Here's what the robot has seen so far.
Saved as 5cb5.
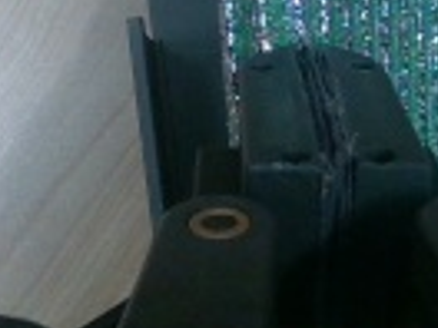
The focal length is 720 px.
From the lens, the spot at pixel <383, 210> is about 3 inches away.
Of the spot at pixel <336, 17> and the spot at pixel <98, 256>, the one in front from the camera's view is the spot at pixel <336, 17>.
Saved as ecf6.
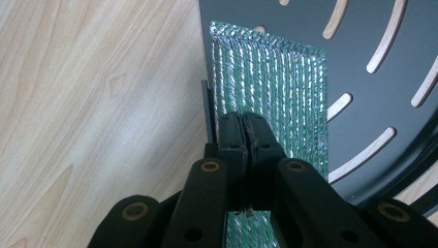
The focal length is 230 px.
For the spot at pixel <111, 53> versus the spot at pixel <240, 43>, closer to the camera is the spot at pixel <240, 43>.
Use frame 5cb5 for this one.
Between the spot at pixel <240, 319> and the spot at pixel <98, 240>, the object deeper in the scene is the spot at pixel <98, 240>.
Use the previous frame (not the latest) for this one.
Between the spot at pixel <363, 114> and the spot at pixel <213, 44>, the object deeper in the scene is the spot at pixel <213, 44>.
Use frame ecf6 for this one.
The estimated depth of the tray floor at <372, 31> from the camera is 6 inches.
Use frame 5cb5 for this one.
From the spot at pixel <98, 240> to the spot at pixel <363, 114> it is 4 inches.
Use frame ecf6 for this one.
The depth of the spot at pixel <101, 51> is 7 inches.
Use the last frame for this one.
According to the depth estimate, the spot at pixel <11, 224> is 7 inches from the camera.
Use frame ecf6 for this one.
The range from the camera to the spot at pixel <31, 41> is 7 inches.
